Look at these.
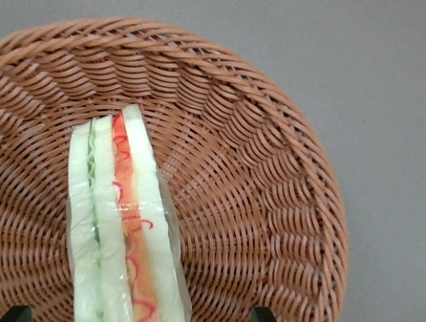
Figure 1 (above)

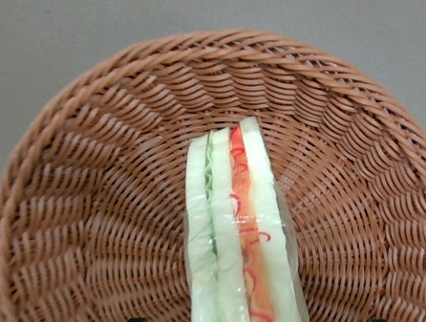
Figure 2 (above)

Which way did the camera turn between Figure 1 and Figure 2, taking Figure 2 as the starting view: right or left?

right

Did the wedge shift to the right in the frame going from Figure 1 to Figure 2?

yes

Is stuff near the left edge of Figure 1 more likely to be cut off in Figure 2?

no

